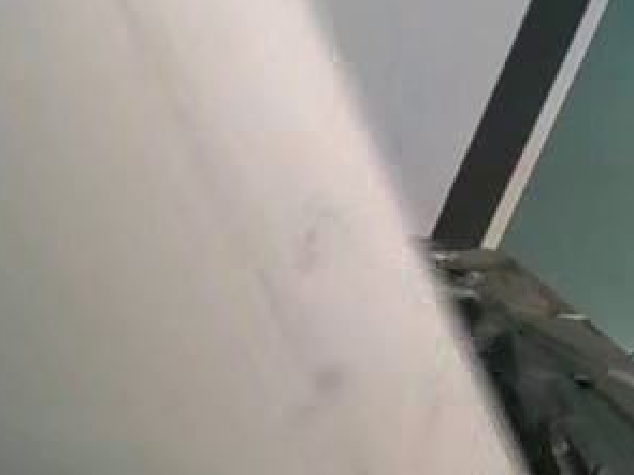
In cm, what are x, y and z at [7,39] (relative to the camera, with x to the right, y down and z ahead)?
(-2.2, -1.4, 6.6)

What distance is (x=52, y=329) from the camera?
0.222ft

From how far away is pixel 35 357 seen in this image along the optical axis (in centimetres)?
6.8

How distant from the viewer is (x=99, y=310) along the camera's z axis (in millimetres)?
69

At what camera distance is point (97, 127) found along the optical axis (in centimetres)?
6.9

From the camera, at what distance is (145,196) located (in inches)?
2.76

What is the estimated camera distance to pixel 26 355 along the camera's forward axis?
0.222 ft

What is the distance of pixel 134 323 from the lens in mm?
70

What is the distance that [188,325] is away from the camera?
72 mm

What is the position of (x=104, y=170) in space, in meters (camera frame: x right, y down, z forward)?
(-0.016, -0.005, 0.069)

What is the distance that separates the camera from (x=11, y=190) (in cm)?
6.6

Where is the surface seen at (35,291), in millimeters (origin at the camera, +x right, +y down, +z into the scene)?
(-21, 4, 67)
